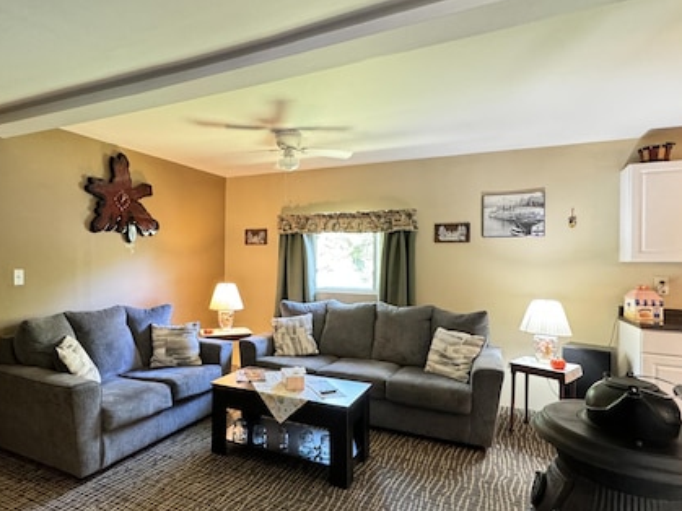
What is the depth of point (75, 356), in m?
2.971
